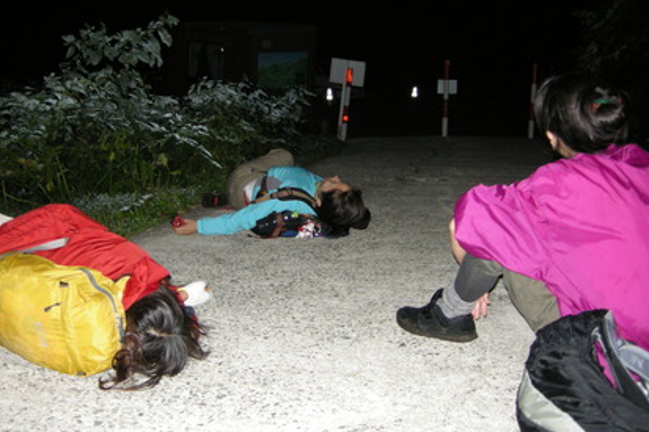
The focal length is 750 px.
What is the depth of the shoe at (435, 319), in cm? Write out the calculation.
Opposite edges: (396, 312), (476, 327)
True size parallel to the image plane: about 25.7 cm
Size in pixels = sqrt((476 - 396)^2 + (327 - 312)^2) = 81 px
Depth = focal length * true size / size in pixels = 750 * 25.7 / 81 = 238.0 cm
